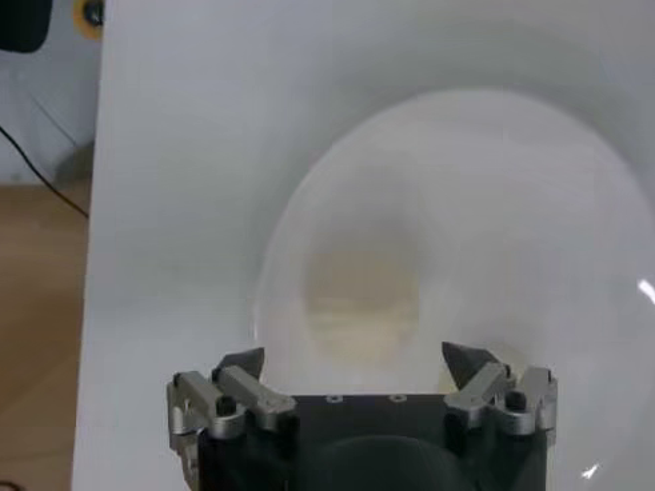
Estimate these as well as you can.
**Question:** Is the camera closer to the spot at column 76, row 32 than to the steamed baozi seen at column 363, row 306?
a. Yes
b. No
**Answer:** b.

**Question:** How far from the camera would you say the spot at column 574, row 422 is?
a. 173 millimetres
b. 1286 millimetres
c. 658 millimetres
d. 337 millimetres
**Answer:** d.

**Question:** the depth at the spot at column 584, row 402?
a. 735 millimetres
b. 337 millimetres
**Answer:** b.

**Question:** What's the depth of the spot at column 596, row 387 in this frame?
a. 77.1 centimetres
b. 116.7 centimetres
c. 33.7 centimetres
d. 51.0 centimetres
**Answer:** c.

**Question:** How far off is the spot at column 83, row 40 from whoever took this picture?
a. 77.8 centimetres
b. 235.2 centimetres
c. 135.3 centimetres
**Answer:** a.

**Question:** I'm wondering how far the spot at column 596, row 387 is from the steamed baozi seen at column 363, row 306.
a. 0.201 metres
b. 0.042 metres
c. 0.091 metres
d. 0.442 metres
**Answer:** a.

